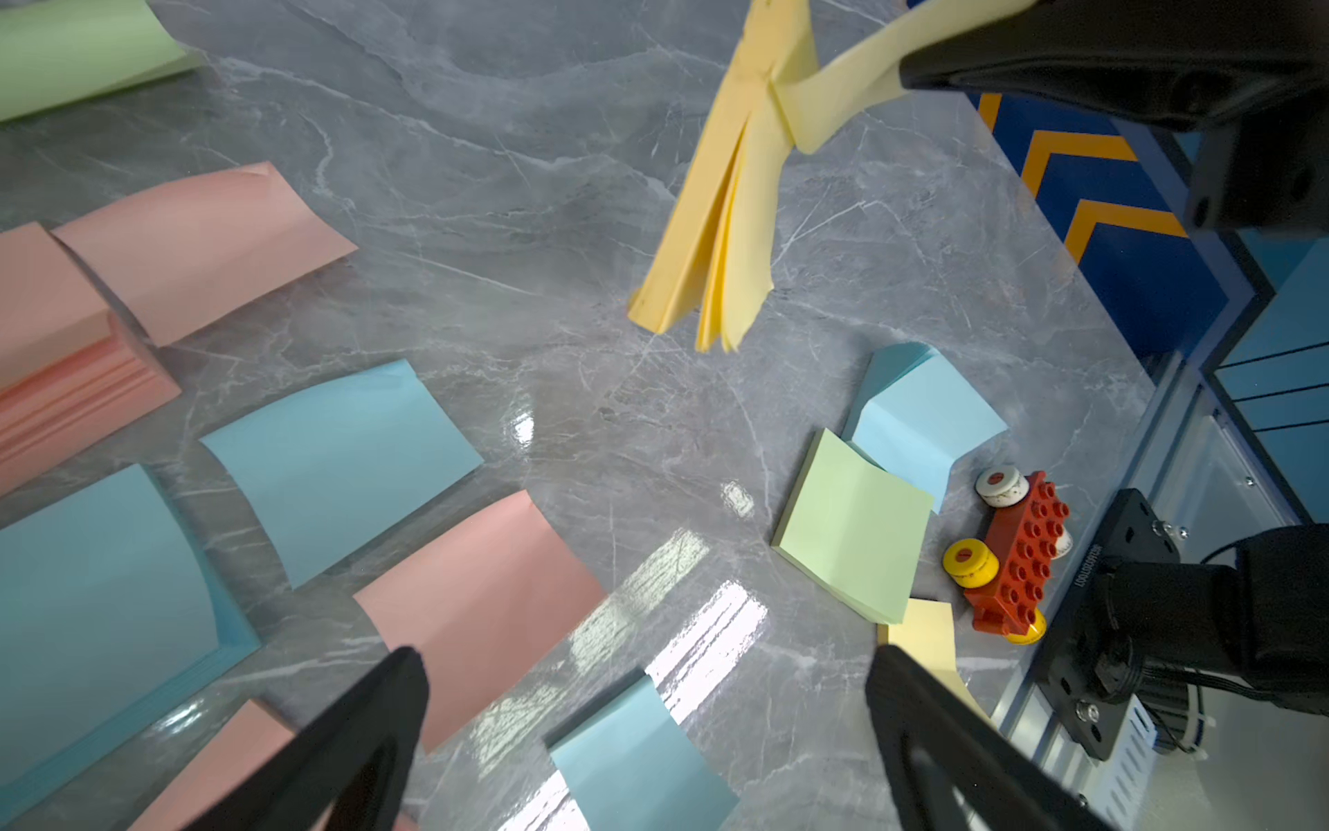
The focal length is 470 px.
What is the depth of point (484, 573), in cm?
20.0
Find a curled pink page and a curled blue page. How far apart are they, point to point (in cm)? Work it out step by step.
Curled pink page: pixel (482, 604), depth ≈ 19.3 cm
Curled blue page: pixel (344, 461), depth ≈ 19.0 cm
Difference across the image ≈ 7.9 cm
Depth difference = 19.3 − 19.0 = 0.3 cm
Straight-line distance = √(difference across the image² + depth difference²) = √(7.9² + 0.3²) = 7.9 cm
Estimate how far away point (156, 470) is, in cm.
17.5
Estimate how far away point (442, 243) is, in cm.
23.4
